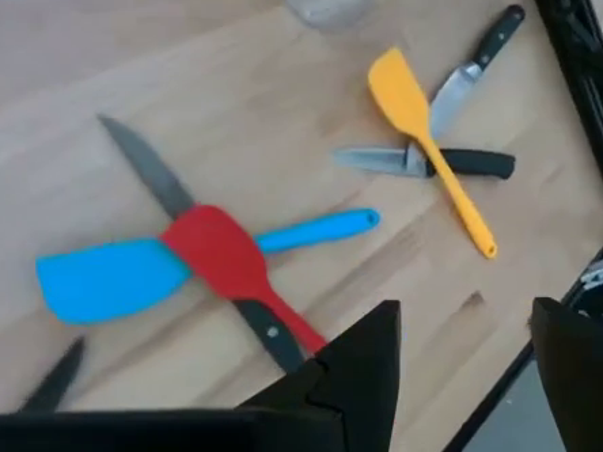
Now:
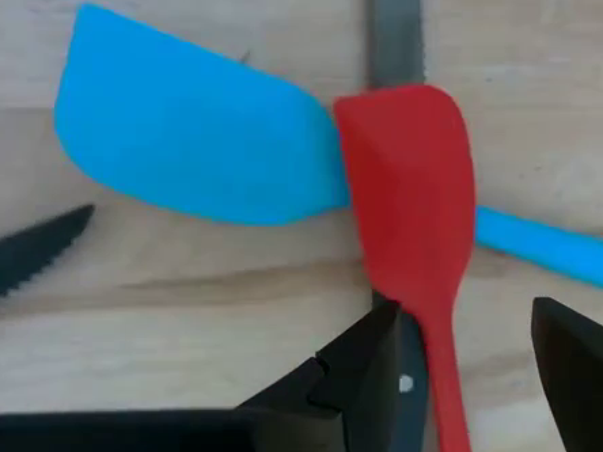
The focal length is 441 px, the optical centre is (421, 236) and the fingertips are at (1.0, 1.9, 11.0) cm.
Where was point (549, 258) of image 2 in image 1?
[312, 237]
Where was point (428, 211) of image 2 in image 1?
[228, 254]
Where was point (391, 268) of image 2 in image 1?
[228, 285]
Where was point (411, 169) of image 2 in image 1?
[209, 242]
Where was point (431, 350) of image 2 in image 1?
[275, 311]
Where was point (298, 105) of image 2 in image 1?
[144, 246]
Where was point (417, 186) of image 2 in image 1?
[216, 247]
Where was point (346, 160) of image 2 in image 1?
[179, 255]
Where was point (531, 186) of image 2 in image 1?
[281, 212]
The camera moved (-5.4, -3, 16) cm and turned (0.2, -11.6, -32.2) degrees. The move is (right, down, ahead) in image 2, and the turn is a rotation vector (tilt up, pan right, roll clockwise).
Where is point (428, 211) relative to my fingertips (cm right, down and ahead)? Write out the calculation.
Same point in image 1: (228, 254)
Lens distortion: small
Without the rotation = (228, 254) rotated by (-0.2, 11.6, 32.2) degrees = (341, 179)
Parallax in x = 341 − 428 = -87 px
Pixels from centre = 341 − 421 = -80 px
Depth = (focal length × move right − pixels from centre × move ahead) / parallax = (441 × (-5.4) − (-80) × 16) / (-87) = (-2381.4 − (-1280)) / (-87) = -1101.4 / (-87) = 12.7 cm
Right of the camera = (x − centre x) × depth / focal length = (428 − 421) × 12.7 / 441 = 0.2 cm
Down from the camera = (y − centre y) × depth / focal length = (211 − 236) × 12.7 / 441 = -0.7 cm
From the fingertips = (right, down, depth) − fingertips = (0.2, -0.7, 12.7) − (1.0, 1.9, 11.0) = (-0.8, -2.6, 1.7) cm
Between the fingers? no
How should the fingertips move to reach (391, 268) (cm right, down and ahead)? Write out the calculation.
Same point in image 1: (228, 285)
Lens distortion: small
Without the rotation = (228, 285) rotated by (-0.2, 11.6, 32.2) degrees = (326, 203)
Parallax in x = 326 − 391 = -65 px
Pixels from centre = 326 − 421 = -95 px
Depth = (focal length × move right − pixels from centre × move ahead) / parallax = (441 × (-5.4) − (-95) × 16) / (-65) = (-2381.4 − (-1520)) / (-65) = -861.4 / (-65) = 13.3 cm
Right of the camera = (x − centre x) × depth / focal length = (391 − 421) × 13.3 / 441 = -0.9 cm
Down from the camera = (y − centre y) × depth / focal length = (268 − 236) × 13.3 / 441 = 1.0 cm
From the fingertips = (right, down, depth) − fingertips = (-0.9, 1.0, 13.3) − (1.0, 1.9, 11.0) = (-1.9, -0.9, 2.3) cm
Between the fingers? no
